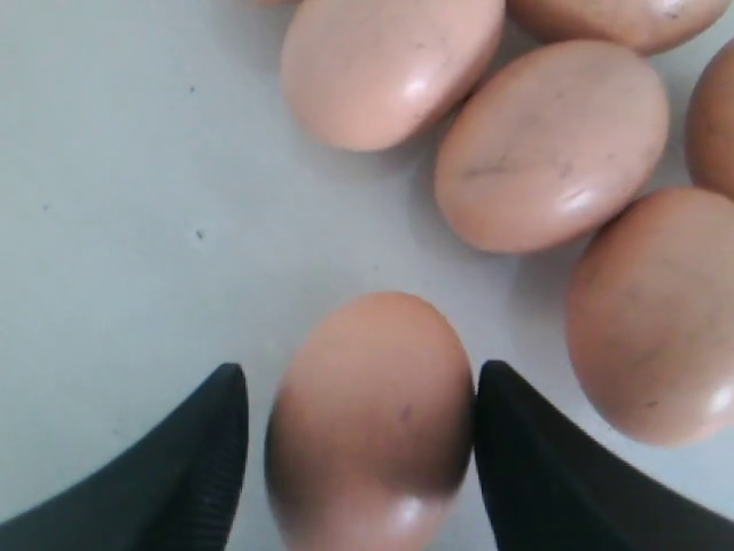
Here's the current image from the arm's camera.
- fingertips → the brown egg near column 371, row 427 (mm): 24
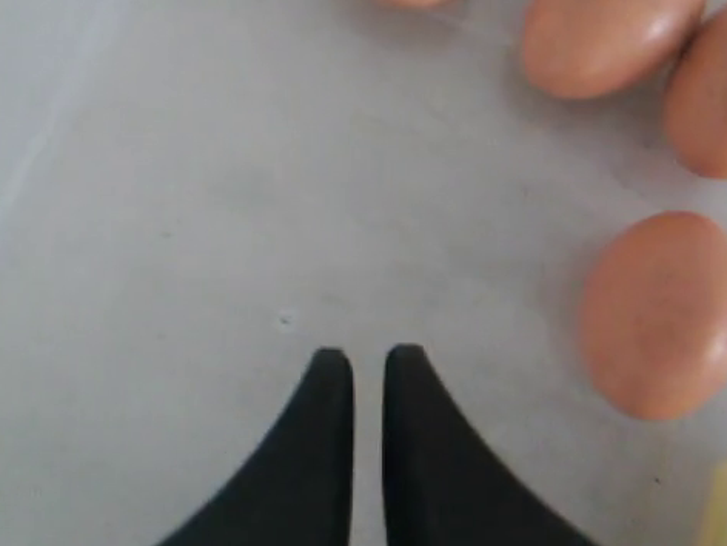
- fingertips → the brown egg near column 667, row 304 (mm): 105
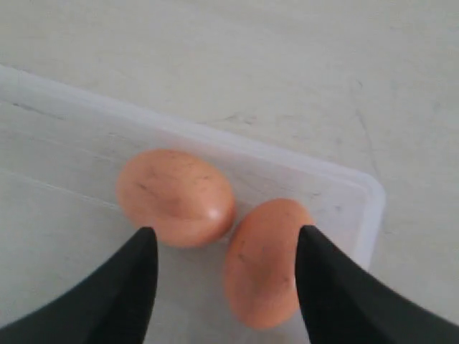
- fingertips → the brown egg near column 171, row 191 (mm): 47
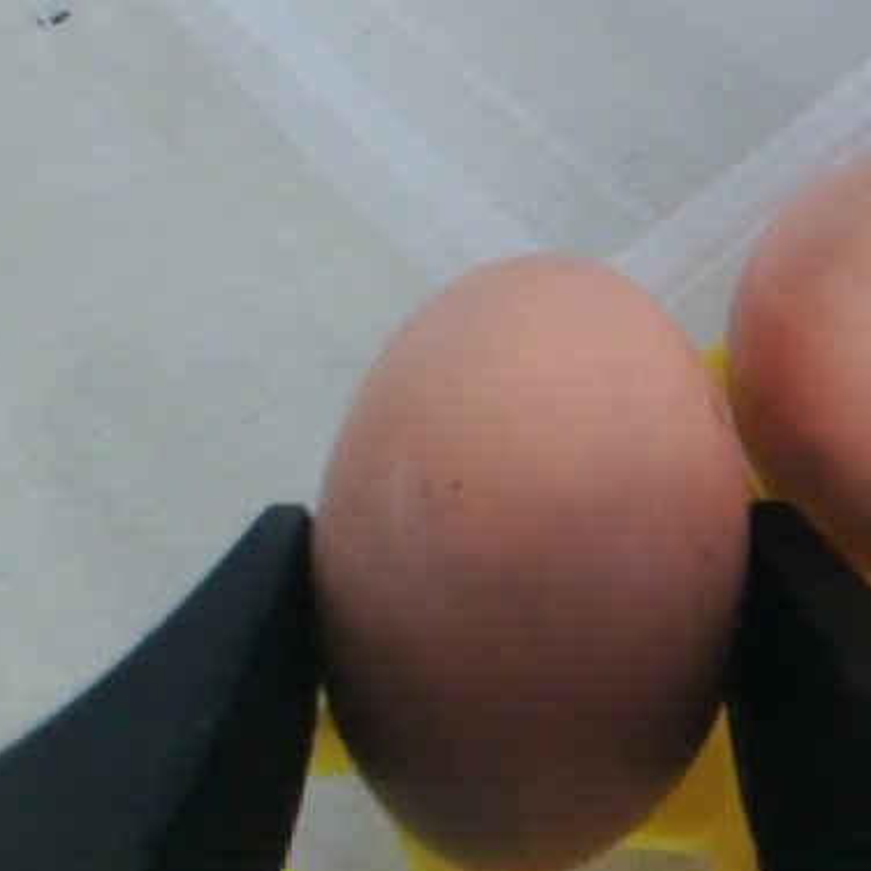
- fingertips → the brown egg near column 529, row 557 (mm): 33
